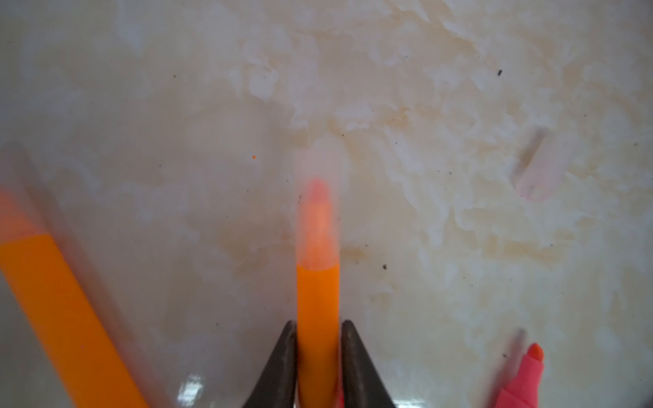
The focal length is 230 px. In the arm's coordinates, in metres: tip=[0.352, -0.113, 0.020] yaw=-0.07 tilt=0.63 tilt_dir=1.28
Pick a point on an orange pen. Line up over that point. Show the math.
Orange pen: at (318, 329)
Where the gripper would land: (316, 335)
Offset right in the picture ≈ -0.001 m
Offset up in the picture ≈ 0.007 m
Picture right, in the arm's axes = (cos(yaw), sin(yaw)) = (cos(-0.07), sin(-0.07)) = (0.998, -0.070)
Picture up, in the arm's axes = (-sin(yaw), cos(yaw)) = (0.070, 0.998)
Move = offset right * picture right + offset up * picture up = -0.001 * (0.998, -0.070) + 0.007 * (0.070, 0.998) = (-0.001, 0.007) m
Goal = tip + move = (0.352, -0.113) + (-0.001, 0.007) = (0.351, -0.106) m
Distance to move = sqrt((-0.001)^2 + 0.007^2) = 0.007 m
Lined up to begin with (within 0.02 m)? 0.007 < 0.02, so yes
